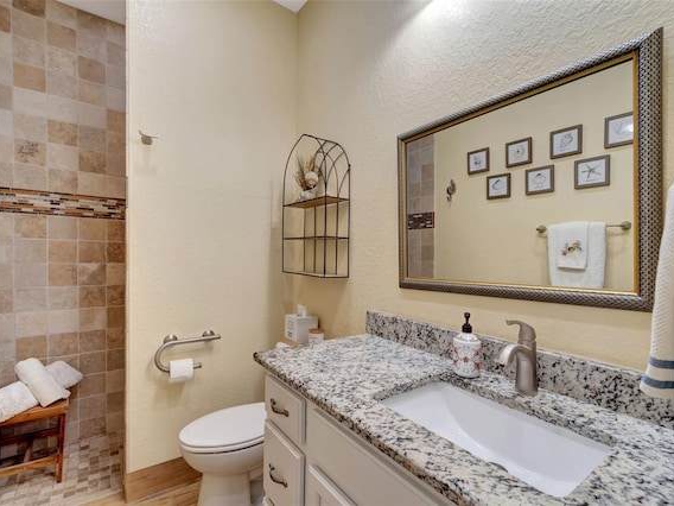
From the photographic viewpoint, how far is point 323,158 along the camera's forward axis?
178 centimetres

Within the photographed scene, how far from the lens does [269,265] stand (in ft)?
6.39

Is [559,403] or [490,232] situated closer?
[559,403]

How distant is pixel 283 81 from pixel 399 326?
5.28 ft

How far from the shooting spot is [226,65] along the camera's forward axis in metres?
1.78

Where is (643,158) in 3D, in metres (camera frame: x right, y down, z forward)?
(0.70, -0.21, 0.74)

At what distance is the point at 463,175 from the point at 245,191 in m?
1.20

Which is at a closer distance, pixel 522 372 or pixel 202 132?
pixel 522 372

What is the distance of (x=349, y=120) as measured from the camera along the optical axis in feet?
5.31

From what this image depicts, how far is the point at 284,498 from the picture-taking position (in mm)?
988

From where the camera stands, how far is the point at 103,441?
2080 millimetres

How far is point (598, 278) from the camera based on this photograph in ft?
2.69

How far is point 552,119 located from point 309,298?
141cm

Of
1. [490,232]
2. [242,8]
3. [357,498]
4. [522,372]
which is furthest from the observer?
[242,8]

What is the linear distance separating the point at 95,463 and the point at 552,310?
2.44 metres

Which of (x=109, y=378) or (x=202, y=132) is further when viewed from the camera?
(x=109, y=378)

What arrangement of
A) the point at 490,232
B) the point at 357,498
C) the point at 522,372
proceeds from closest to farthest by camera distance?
the point at 357,498
the point at 522,372
the point at 490,232

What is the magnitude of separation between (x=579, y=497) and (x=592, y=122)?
83 cm

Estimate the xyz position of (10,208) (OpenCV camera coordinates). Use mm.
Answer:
(-1864, -254, 1855)

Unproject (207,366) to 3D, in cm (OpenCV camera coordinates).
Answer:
(-70, 61, 174)

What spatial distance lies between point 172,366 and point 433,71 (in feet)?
5.63

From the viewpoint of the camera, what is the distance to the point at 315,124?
73.4 inches

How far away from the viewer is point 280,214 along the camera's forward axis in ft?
6.49
